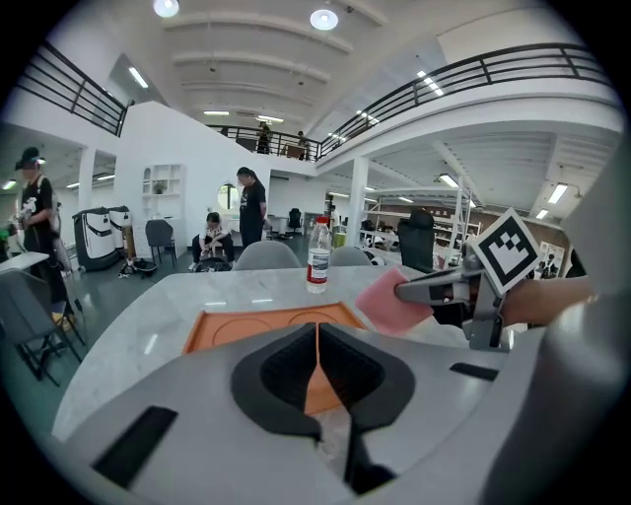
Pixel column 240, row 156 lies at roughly 271.8 centimeters from the camera.
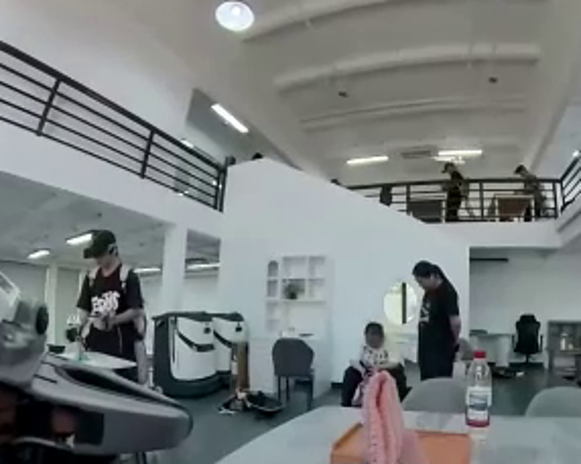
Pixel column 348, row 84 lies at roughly 663.3 centimeters from the camera.
